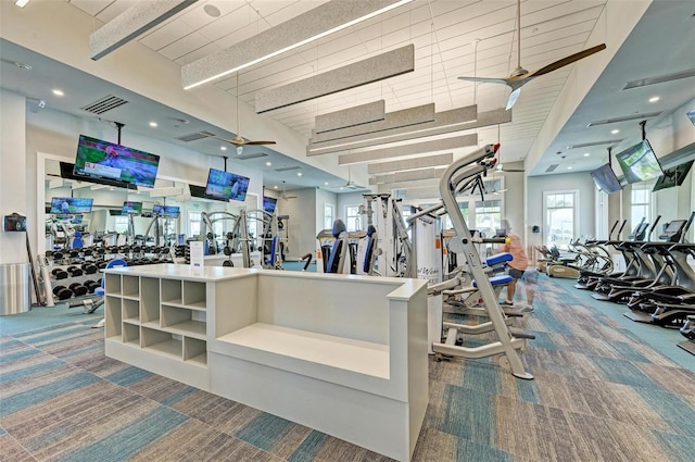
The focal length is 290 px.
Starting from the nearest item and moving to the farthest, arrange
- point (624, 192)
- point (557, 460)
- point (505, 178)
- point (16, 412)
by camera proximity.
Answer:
point (557, 460) → point (16, 412) → point (624, 192) → point (505, 178)

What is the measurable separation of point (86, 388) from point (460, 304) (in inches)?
191

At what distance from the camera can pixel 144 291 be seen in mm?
2988

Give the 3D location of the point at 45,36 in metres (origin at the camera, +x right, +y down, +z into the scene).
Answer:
(-3.82, -2.45, 3.65)

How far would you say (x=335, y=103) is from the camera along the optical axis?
6.64 m

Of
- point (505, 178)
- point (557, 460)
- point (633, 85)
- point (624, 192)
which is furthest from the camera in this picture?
point (505, 178)

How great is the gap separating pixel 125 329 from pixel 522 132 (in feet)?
33.2

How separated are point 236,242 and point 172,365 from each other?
6054 millimetres

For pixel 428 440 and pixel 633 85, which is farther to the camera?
pixel 633 85

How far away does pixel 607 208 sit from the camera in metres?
8.52

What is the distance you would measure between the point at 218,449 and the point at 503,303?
5002mm

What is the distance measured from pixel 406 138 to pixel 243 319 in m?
5.15

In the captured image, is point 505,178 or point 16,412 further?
point 505,178

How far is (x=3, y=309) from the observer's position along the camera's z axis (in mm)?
4727

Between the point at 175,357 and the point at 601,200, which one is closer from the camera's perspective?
the point at 175,357

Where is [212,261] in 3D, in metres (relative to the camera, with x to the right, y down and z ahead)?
(-3.96, 0.89, 8.46)

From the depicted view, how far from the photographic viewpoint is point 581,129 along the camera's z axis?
6.09 m

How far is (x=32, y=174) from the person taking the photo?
212 inches

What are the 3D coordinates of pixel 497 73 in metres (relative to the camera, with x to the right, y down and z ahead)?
(2.83, -2.96, 5.44)

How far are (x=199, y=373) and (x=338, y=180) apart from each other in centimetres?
1004

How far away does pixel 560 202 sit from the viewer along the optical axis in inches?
423

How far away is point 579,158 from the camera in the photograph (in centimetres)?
848

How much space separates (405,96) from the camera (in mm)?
6281
